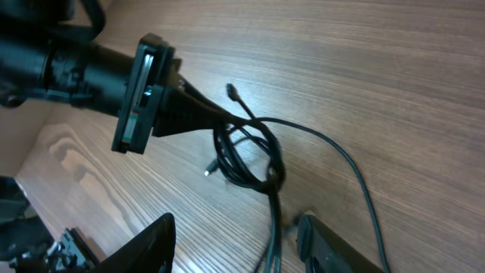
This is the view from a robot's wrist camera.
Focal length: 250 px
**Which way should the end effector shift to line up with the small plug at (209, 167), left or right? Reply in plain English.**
The small plug at (209, 167) lies to the gripper's left.

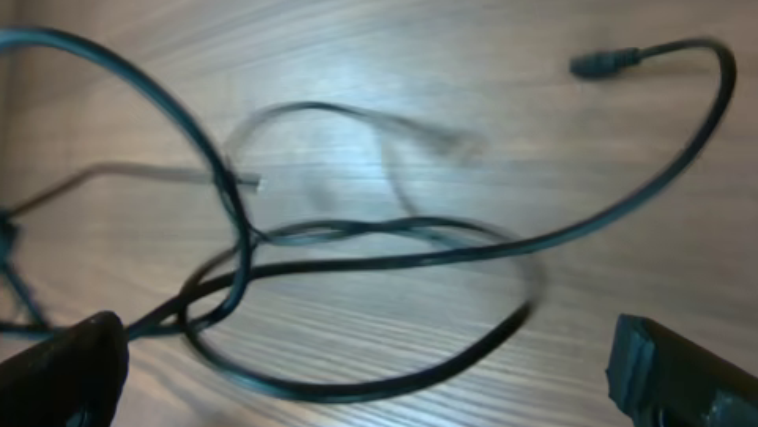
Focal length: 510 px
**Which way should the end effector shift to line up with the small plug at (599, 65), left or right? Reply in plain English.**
The small plug at (599, 65) lies to the gripper's right.

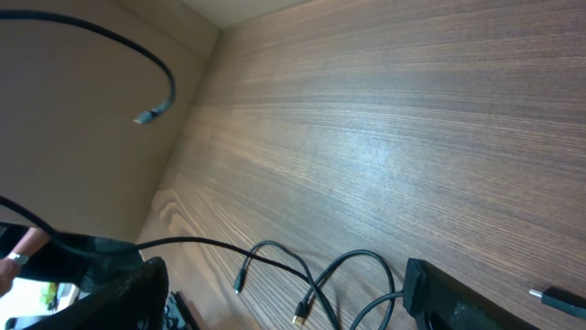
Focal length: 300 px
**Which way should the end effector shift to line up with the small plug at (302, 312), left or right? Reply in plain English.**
The small plug at (302, 312) lies to the gripper's right.

